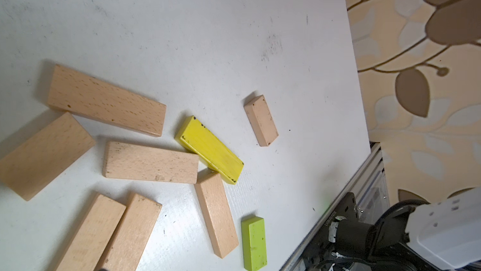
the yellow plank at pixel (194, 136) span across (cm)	2.9
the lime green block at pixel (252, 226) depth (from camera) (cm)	27.2
